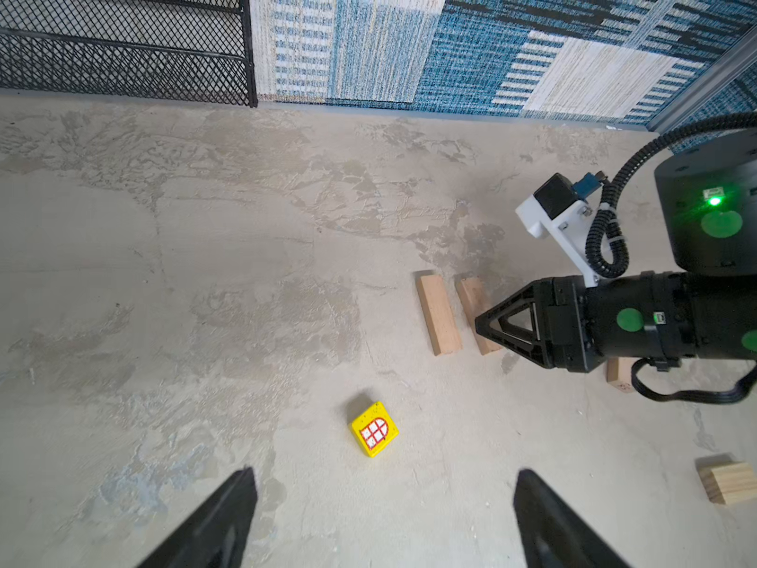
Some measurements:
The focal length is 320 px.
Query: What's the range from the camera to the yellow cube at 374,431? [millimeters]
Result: 250 mm
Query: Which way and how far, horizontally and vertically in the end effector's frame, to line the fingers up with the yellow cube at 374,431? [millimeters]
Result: left: 7 mm, down: 129 mm
